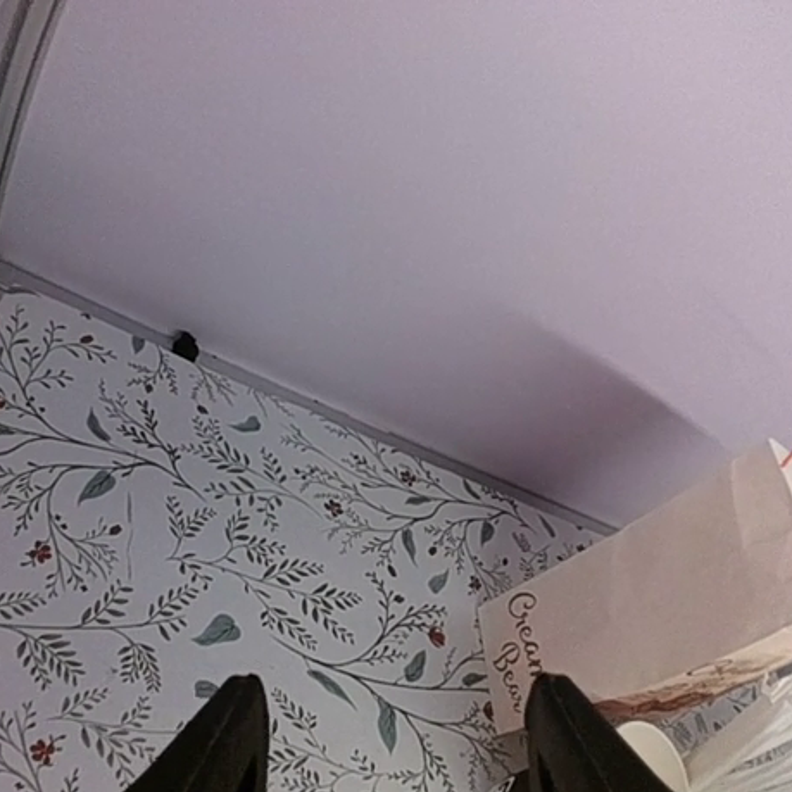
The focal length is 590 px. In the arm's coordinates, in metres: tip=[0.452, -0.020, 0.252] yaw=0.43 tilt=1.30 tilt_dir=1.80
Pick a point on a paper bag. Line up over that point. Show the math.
Paper bag: at (744, 573)
Going straight down, the gripper lands at: (120, 788)
Error right in the image ≈ 0.261 m
Error up in the image ≈ 0.109 m
Image right, in the arm's axes = (cos(yaw), sin(yaw)) = (cos(0.43), sin(0.43)) = (0.909, 0.417)
Image up, in the arm's axes = (-sin(yaw), cos(yaw)) = (-0.417, 0.909)
Move = error right × image right + error up × image up = 0.261 × (0.909, 0.417) + 0.109 × (-0.417, 0.909) = (0.192, 0.208) m
New position = tip + move = (0.452, -0.020) + (0.192, 0.208) = (0.644, 0.188) m
Distance to move = √(0.192² + 0.208²) = 0.283 m
Lined up before the move (within 0.02 m)? 0.283 ≥ 0.02, so no
